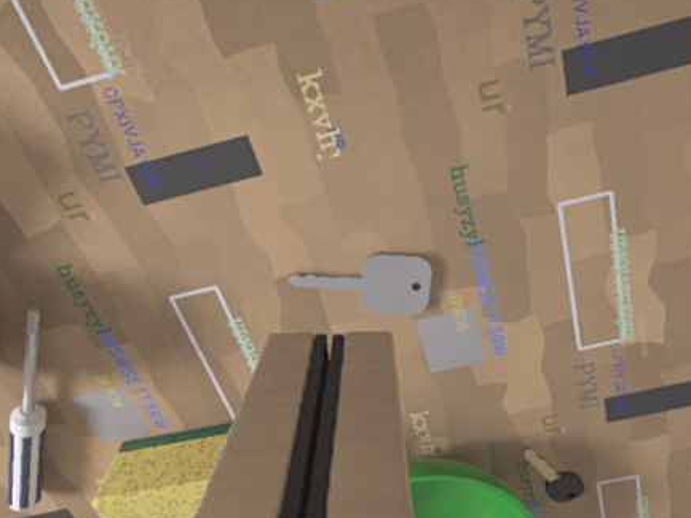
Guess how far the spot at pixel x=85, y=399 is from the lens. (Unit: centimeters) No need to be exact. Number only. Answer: 28
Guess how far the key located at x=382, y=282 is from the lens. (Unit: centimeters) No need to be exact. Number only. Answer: 23
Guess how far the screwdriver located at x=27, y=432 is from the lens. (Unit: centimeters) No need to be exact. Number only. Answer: 27
